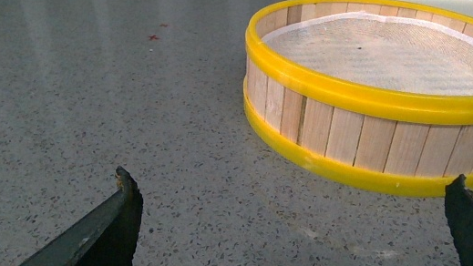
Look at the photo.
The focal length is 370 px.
In this image, how far are the gripper's fingertips from the yellow-rimmed wooden steamer basket at [368, 137], in meters?
Looks like 0.115 meters.
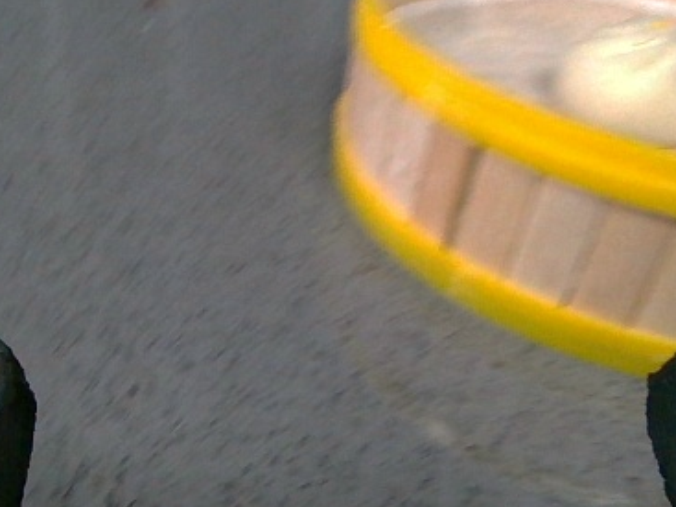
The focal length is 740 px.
In this image, how far are the gripper's fingertips from the yellow-rimmed wooden steamer basket at [623, 251], in meters?
Looks like 0.120 meters.
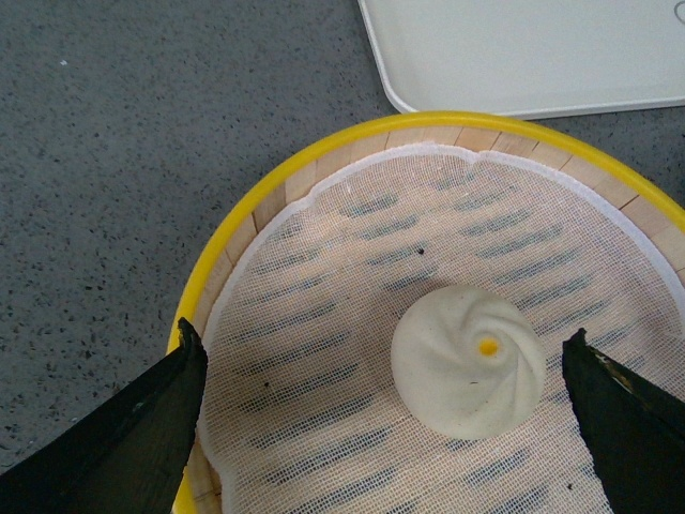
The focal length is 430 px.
In this image, how far are the gripper's fingertips from the yellow-rimmed wooden steamer basket at [657, 216], in meters?
Looks like 0.150 meters.
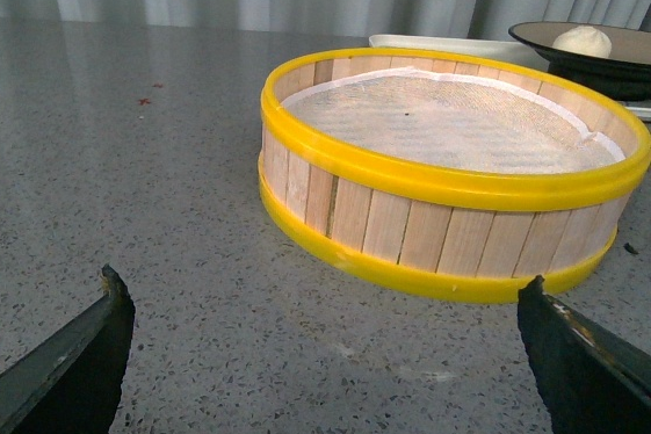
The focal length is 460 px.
In this image, how far are the gripper's fingertips from the yellow-rimmed wooden steamer basket at [448, 233], in meters?
Looks like 0.119 meters.
